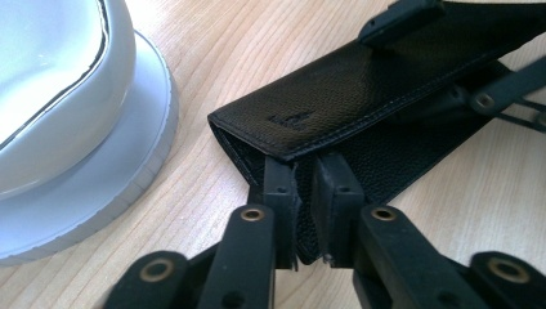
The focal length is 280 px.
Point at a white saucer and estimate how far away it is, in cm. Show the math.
Pixel: (56, 214)
Edges: (19, 262), (169, 75)
Size in pixels = sqrt((169 - 19)^2 + (262 - 75)^2) = 240 px
Actual size: about 12.4 cm
Distance from the camera = focal length * actual size / size in pixels = 280 * 12.4 / 240 = 14.5 cm
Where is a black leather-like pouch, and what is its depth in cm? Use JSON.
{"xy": [325, 110], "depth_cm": 11.7}
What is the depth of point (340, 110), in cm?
11.1
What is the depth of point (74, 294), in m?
0.133
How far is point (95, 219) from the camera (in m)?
0.140
